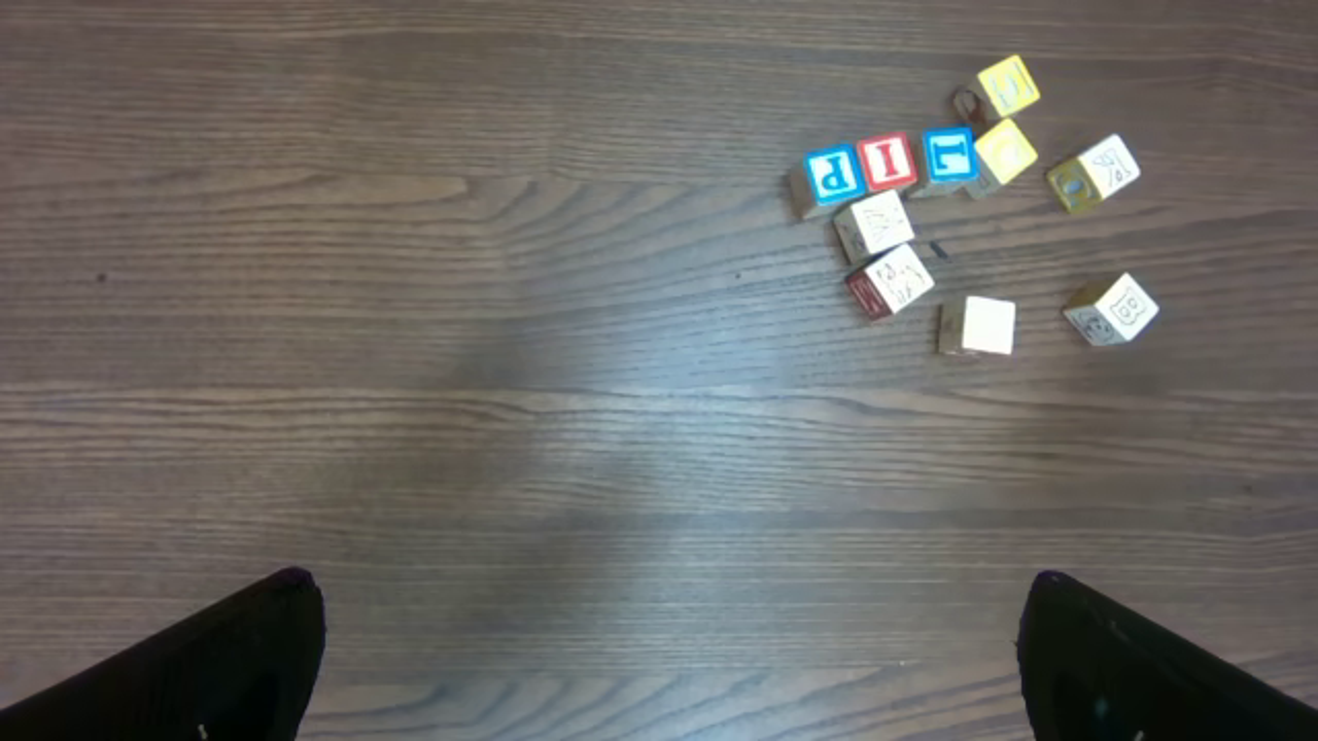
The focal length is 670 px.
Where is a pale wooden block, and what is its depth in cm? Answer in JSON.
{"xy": [872, 223], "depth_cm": 37.7}
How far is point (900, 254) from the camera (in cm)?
37.7
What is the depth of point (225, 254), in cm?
36.9
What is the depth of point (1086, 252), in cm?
42.2
